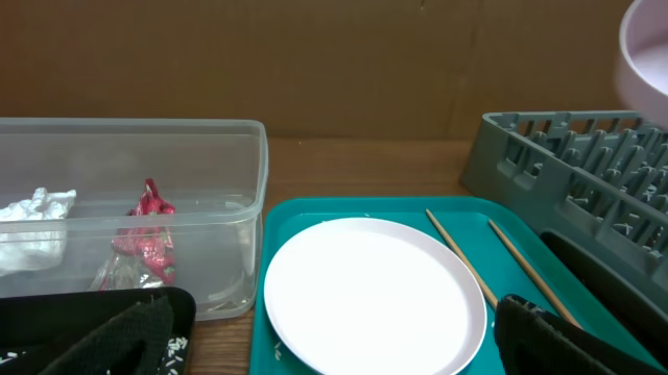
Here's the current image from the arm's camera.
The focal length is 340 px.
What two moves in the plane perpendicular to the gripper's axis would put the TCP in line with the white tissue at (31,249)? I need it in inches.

left: 8 inches and down: 2 inches

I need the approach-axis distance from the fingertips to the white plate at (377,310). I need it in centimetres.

~14 centimetres

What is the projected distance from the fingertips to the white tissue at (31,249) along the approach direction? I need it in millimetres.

~106 millimetres

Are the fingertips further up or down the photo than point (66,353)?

up

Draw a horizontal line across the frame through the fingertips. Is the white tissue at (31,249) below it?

no

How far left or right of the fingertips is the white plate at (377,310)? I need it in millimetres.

right: 36 millimetres

